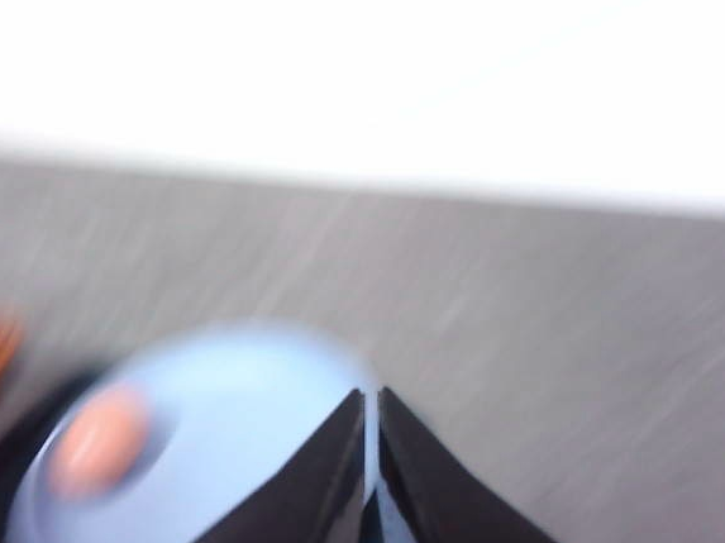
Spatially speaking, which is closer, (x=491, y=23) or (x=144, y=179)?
(x=491, y=23)

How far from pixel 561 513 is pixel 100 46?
0.72 metres

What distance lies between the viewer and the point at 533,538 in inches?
2.75

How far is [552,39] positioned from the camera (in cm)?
59.8

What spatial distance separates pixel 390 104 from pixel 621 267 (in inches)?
12.46

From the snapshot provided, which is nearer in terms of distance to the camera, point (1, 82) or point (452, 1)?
point (452, 1)

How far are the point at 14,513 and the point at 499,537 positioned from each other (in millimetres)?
346

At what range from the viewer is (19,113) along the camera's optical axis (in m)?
0.80

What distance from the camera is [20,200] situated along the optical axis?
677 millimetres

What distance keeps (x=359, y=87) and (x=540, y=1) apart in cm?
21.4

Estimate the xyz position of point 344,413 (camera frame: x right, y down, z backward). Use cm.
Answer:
(-0.3, 2.7, -10.9)

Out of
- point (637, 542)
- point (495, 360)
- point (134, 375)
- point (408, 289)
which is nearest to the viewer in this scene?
point (637, 542)

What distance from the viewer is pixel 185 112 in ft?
2.43

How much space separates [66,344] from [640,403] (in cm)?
42.8

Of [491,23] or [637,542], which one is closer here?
[637,542]

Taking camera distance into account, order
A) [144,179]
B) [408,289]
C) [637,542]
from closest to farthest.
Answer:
[637,542]
[408,289]
[144,179]

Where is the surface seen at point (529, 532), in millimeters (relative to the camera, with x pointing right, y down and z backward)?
(21, 32, -71)

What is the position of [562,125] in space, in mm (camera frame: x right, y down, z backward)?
(225, -164, -643)

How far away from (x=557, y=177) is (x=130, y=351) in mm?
500

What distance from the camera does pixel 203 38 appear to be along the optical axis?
26.94 inches

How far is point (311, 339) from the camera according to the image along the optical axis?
0.46 metres

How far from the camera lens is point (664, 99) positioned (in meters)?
0.60

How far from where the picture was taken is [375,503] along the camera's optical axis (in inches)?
12.86
